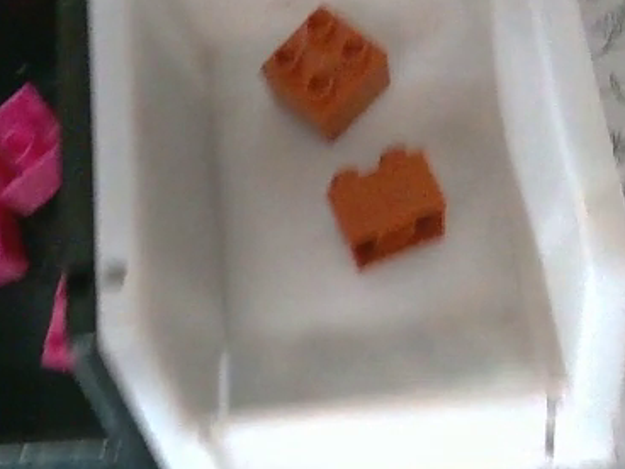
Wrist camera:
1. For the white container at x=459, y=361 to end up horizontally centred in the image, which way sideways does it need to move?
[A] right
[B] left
[B] left
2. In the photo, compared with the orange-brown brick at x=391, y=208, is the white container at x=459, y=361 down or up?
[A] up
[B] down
[B] down
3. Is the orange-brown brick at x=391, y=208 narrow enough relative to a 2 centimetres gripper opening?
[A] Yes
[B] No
[B] No
